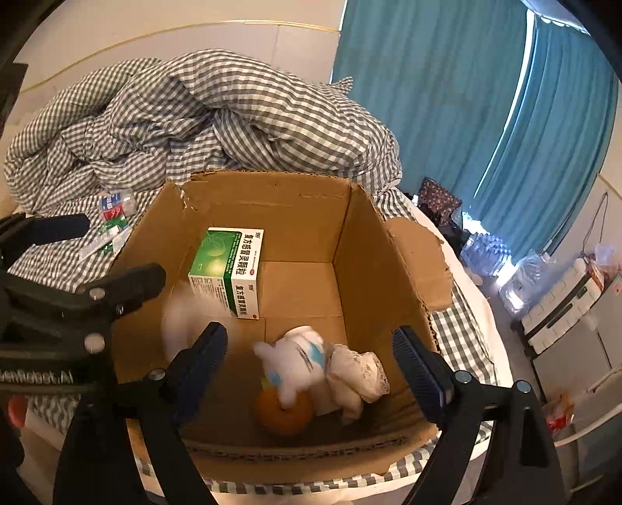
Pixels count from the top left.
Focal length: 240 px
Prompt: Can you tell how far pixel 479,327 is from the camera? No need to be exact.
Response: 30 cm

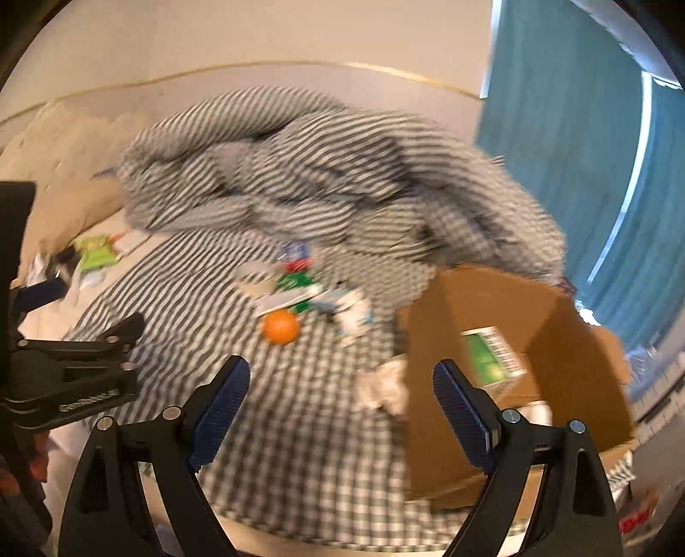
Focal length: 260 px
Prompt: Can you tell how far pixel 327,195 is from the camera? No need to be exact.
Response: 58 cm

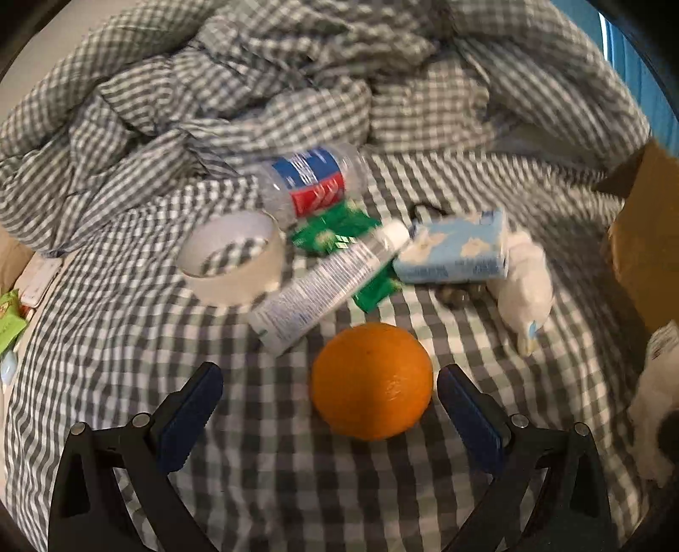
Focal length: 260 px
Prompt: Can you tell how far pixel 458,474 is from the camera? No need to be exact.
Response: 9 cm

